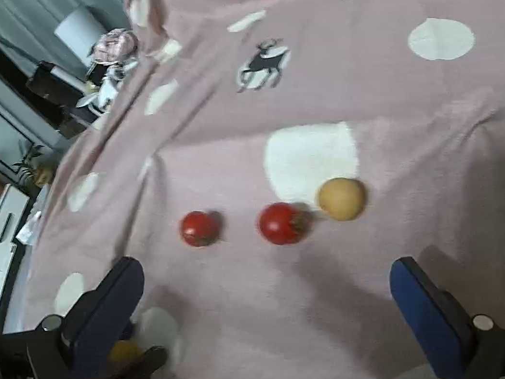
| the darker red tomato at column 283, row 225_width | 1.2 in |
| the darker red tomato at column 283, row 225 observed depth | 7.0 in |
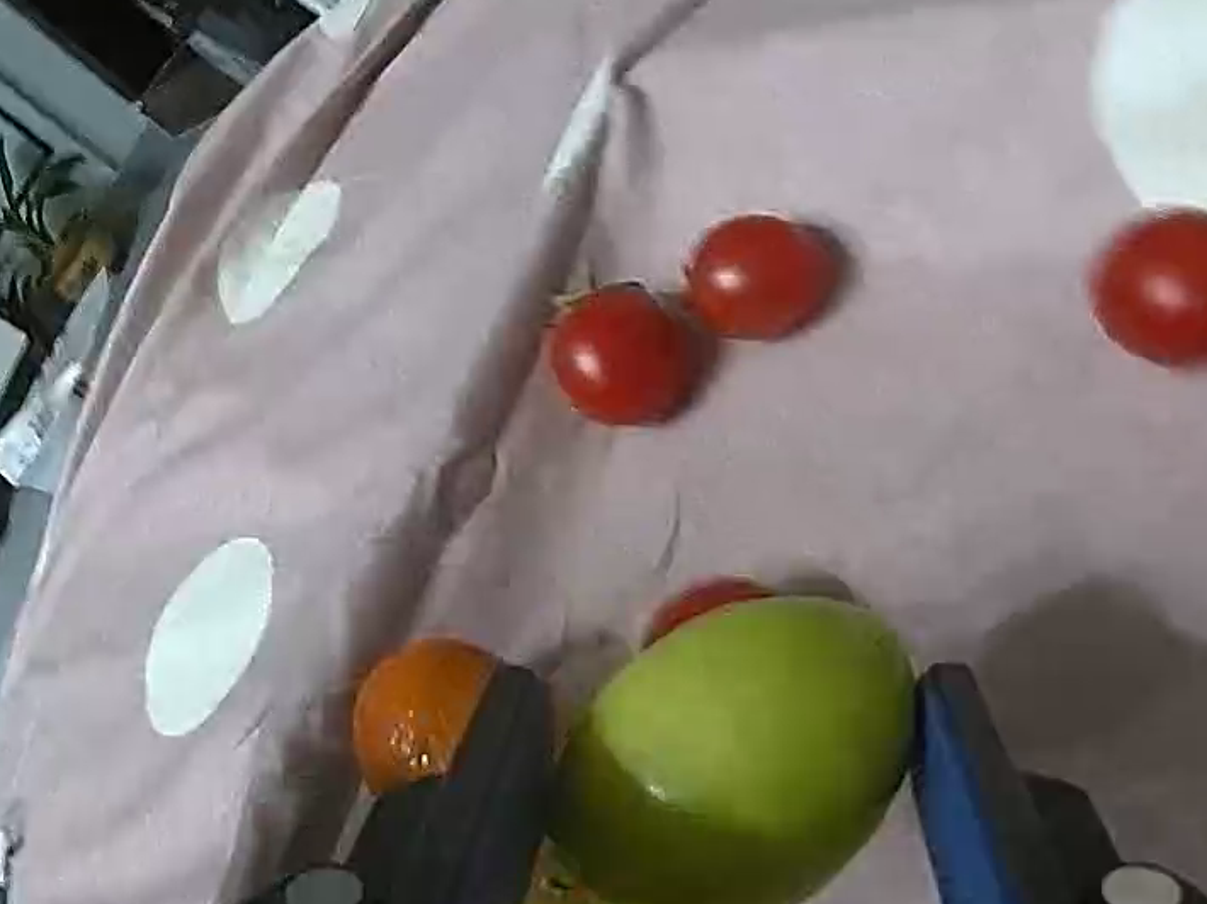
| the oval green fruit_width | 1.8 in |
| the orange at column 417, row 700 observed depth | 6.2 in |
